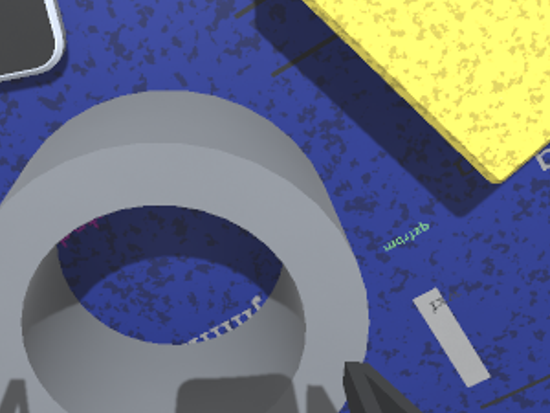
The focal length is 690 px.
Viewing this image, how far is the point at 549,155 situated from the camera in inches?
8.88

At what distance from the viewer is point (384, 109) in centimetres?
21.4

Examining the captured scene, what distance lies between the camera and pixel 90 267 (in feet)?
0.74

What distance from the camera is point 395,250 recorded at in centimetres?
23.5
